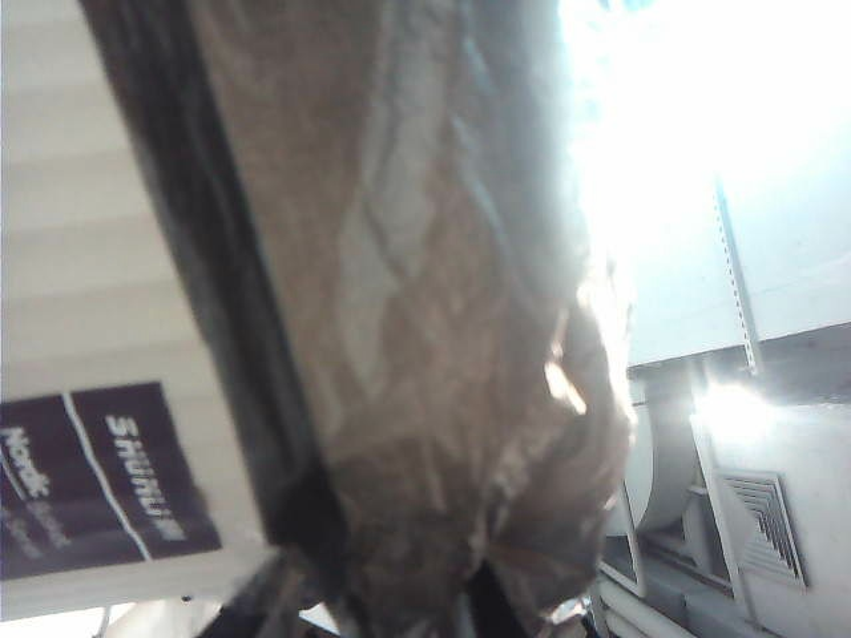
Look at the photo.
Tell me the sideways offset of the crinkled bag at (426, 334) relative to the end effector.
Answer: right by 0.8 centimeters
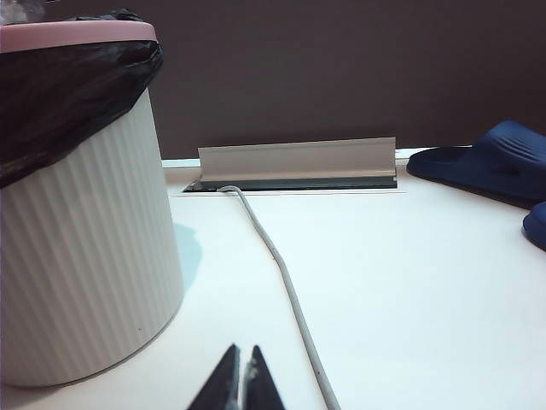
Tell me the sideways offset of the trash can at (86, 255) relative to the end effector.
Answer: left by 13.7 centimeters
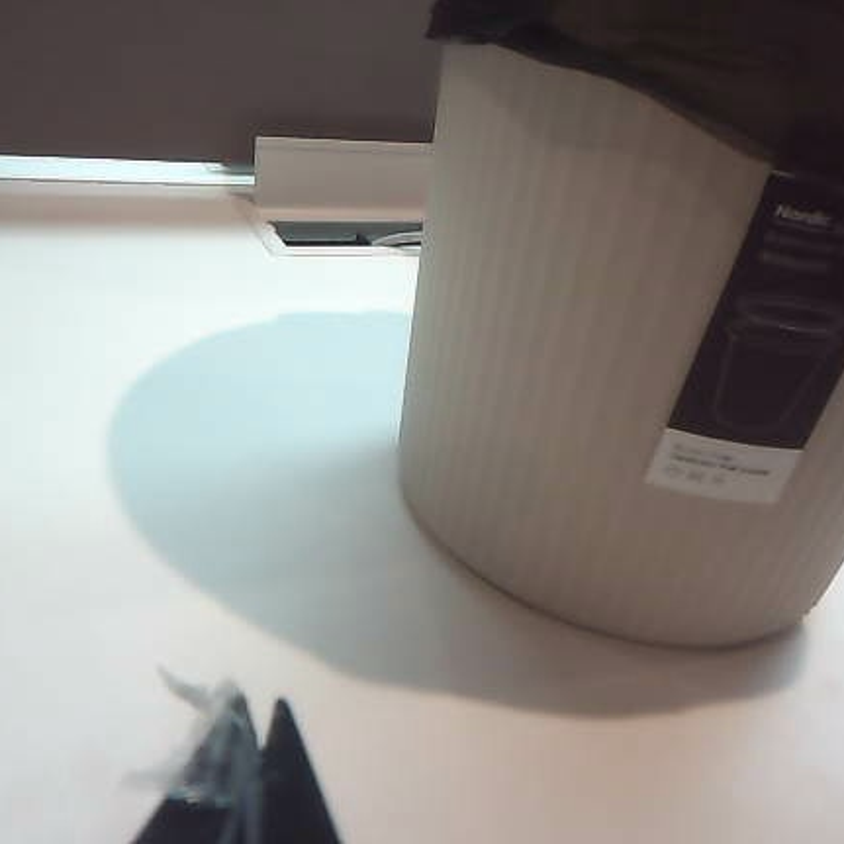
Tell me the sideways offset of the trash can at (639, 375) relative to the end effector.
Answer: right by 9.8 centimeters
